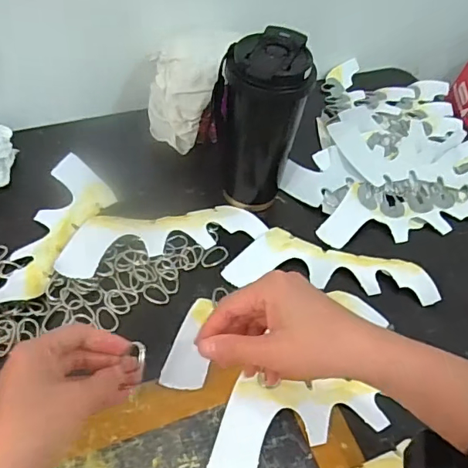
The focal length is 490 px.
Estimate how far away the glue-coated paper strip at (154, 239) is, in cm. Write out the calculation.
Endpoints: (53, 265), (256, 216)
Physical size ~ 22.9 cm
Apparent size = sqrt((256 - 53)**2 + (265 - 216)**2) = 209 px
Depth = focal length * physical size / apparent size = 490 * 22.9 / 209 = 53.7 cm
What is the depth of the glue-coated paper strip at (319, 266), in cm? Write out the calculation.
Endpoints: (221, 270), (440, 294)
Physical size ~ 24.0 cm
Apparent size = sqrt((440 - 221)**2 + (294 - 270)**2) = 220 px
Depth = focal length * physical size / apparent size = 490 * 24.0 / 220 = 53.5 cm
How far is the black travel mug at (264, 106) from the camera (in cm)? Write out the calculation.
Endpoints: (286, 27), (227, 201)
Physical size ~ 19.8 cm
Apparent size = sqrt((286 - 227)**2 + (201 - 27)**2) = 184 px
Depth = focal length * physical size / apparent size = 490 * 19.8 / 184 = 52.7 cm
